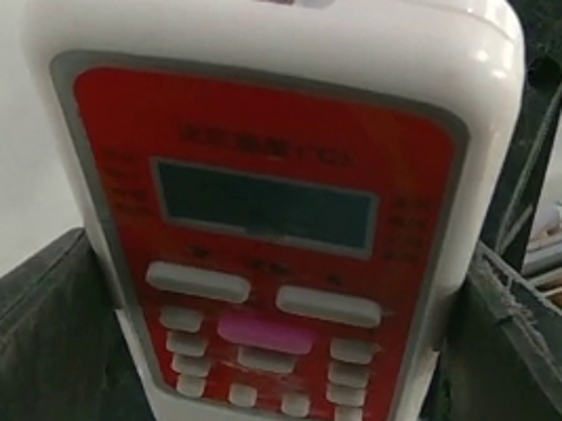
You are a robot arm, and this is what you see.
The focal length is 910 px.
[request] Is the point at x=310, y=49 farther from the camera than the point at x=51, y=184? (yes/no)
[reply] no
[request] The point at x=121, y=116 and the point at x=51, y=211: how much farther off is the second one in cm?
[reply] 38.4 cm
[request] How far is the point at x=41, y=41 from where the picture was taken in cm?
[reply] 9.9 cm
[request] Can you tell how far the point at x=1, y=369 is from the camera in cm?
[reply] 9.6 cm
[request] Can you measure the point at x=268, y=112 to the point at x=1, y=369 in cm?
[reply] 3.9 cm
